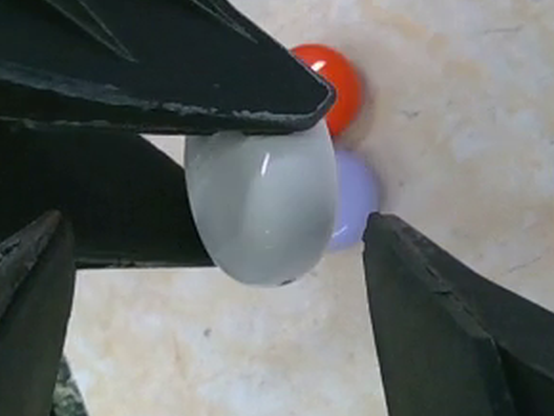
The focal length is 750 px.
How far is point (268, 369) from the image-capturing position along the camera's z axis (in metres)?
0.376

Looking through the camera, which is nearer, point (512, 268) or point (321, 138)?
point (321, 138)

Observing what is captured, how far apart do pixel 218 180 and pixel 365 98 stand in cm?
22.9

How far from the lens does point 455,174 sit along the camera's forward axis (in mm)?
348

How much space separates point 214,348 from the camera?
0.388 metres

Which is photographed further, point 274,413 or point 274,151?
point 274,413

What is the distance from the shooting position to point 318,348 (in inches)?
14.46

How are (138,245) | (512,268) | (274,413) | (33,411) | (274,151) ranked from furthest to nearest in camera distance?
(274,413), (512,268), (138,245), (274,151), (33,411)

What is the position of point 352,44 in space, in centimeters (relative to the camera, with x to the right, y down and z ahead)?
(3.8, -8.2, 37.0)

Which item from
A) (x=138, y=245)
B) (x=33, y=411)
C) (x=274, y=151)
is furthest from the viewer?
(x=138, y=245)

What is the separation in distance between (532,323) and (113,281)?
34.2 centimetres

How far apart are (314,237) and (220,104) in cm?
3.5

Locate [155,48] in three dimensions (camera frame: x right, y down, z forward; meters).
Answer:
(-0.022, -0.029, 0.132)

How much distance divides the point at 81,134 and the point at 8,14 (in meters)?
0.060

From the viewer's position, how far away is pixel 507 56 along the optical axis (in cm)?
34.2

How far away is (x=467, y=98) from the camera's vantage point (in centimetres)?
34.8

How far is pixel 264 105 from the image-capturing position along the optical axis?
0.441ft

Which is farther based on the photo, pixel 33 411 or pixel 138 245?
pixel 138 245

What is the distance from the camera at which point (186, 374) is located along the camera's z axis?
1.288ft

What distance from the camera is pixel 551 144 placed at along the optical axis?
1.094 feet

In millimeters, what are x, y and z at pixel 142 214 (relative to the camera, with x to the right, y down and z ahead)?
(-32, 1, 180)

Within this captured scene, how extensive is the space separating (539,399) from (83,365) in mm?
377

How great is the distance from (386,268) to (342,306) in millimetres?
238
